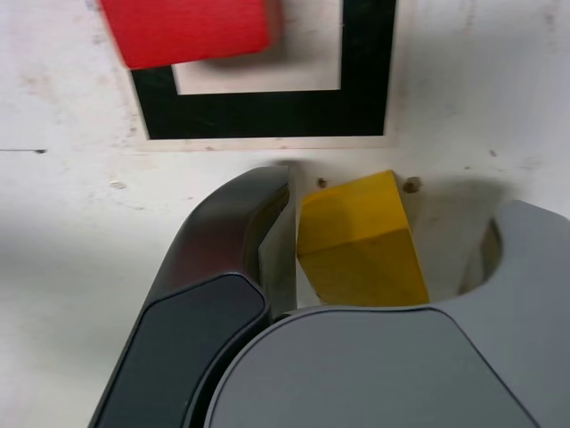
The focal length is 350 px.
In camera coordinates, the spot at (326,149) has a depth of 141 millimeters.
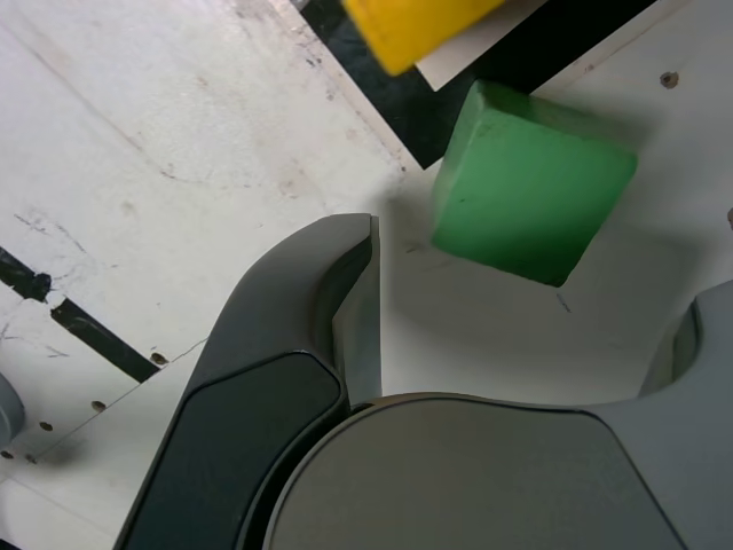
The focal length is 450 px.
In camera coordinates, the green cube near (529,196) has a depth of 106 millimeters.
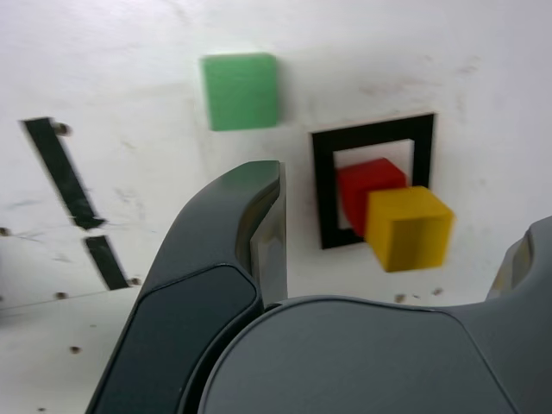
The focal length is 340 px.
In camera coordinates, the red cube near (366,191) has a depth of 231 millimeters.
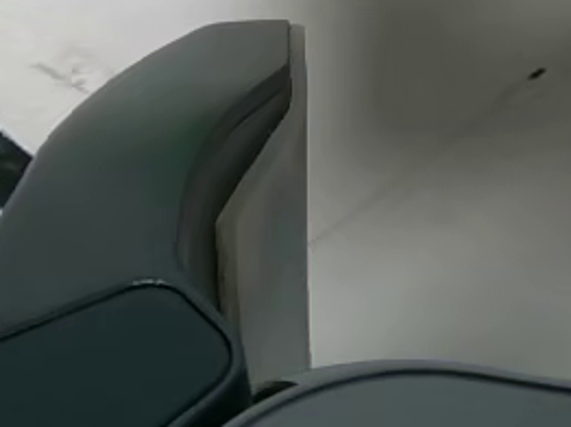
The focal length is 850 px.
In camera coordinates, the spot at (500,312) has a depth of 274 millimeters.
